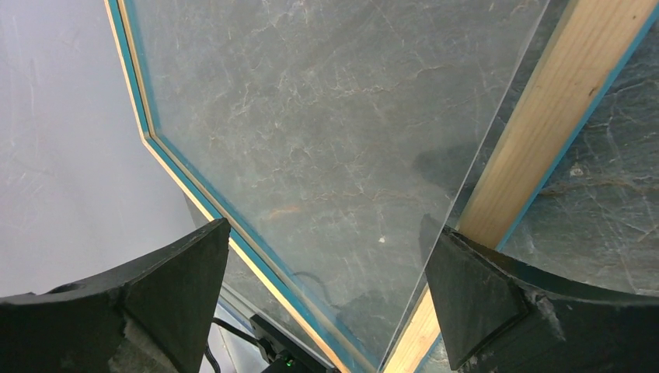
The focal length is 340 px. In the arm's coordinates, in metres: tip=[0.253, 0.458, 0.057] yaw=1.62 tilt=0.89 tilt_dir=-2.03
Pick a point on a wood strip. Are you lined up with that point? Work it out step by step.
Wood strip: pixel (597, 27)
Where the gripper would land if it went straight down: (390, 190)
Gap right in the image ≈ 0.071 m
Gap up in the image ≈ 0.083 m
Image right, in the arm's axes = (cos(yaw), sin(yaw)) = (cos(1.62), sin(1.62)) = (-0.049, 0.999)
Image up, in the arm's axes = (-sin(yaw), cos(yaw)) = (-0.999, -0.049)
Move = gap right × image right + gap up × image up = 0.071 × (-0.049, 0.999) + 0.083 × (-0.999, -0.049) = (-0.086, 0.067) m
Goal = tip + move = (0.253, 0.458) + (-0.086, 0.067) = (0.167, 0.525) m
Distance to move = √((-0.086)² + 0.067²) = 0.109 m
Lined up (within 0.02 m)? 0.109 ≥ 0.02, so no
